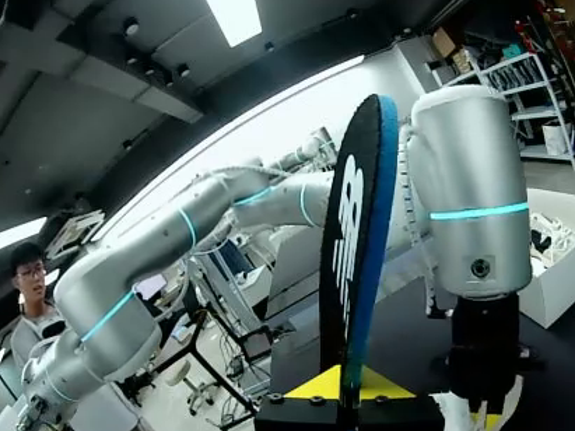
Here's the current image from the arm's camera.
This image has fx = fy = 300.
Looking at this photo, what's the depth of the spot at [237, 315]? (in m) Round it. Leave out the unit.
2.15
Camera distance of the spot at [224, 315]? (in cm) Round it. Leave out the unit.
219
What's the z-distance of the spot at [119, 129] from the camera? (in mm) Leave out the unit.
3956
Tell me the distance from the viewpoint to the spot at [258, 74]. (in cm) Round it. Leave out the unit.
452
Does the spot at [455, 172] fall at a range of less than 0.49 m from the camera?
Yes
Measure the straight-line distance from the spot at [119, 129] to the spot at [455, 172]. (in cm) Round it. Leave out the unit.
489
